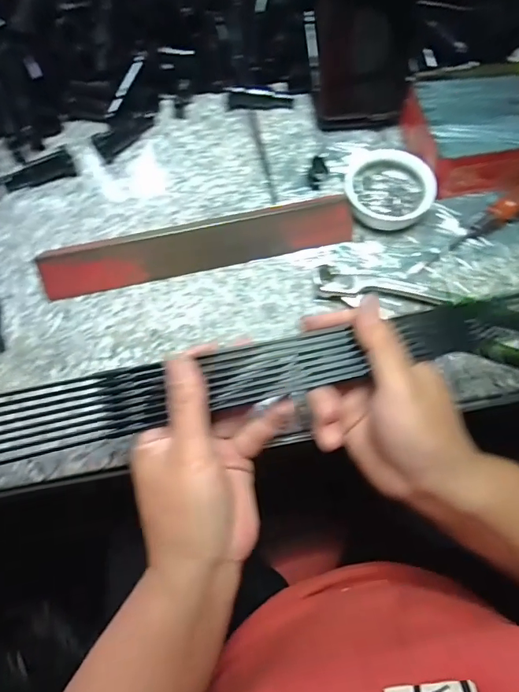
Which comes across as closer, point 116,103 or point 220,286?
point 220,286

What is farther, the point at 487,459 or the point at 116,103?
the point at 116,103

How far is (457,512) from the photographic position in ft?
0.88

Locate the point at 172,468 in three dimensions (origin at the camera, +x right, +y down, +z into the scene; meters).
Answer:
(-0.046, 0.065, 0.249)

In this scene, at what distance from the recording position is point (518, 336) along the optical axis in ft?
1.21

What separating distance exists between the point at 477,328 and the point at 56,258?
33.9cm

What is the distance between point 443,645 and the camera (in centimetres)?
24.8

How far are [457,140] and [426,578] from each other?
378 mm

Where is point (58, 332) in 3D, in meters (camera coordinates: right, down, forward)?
(-0.163, -0.011, 0.386)

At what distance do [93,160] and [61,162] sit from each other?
1.27 inches

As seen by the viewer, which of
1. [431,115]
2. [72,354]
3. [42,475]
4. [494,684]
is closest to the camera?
[494,684]

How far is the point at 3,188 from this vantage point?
444 mm

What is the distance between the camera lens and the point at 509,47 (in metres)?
0.48

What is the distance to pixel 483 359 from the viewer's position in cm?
36.1

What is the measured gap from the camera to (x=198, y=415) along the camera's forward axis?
0.26 meters

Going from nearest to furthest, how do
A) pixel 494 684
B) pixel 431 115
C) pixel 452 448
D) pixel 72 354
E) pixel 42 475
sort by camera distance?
pixel 494 684, pixel 452 448, pixel 42 475, pixel 72 354, pixel 431 115

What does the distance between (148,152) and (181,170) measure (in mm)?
41

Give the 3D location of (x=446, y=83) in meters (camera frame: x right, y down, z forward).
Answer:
(0.172, -0.241, 0.430)

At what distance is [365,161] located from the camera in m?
0.41

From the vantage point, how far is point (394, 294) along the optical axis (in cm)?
38.4

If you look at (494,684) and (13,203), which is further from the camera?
(13,203)

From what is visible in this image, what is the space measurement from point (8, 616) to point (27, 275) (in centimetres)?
101.4

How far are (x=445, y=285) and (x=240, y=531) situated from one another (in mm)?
257
